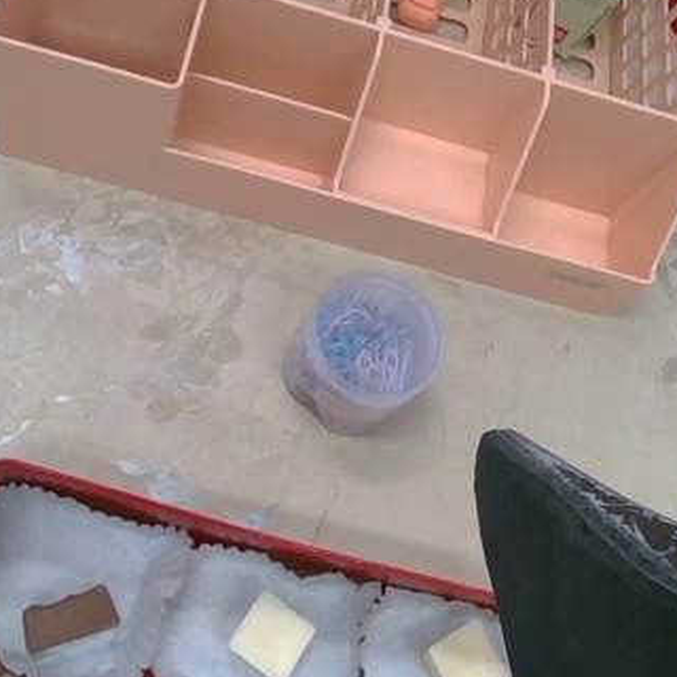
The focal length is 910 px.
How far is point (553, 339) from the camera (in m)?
0.46
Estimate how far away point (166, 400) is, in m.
0.41
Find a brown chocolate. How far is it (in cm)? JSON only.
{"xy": [75, 618], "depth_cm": 34.3}
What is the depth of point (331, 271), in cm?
45.3
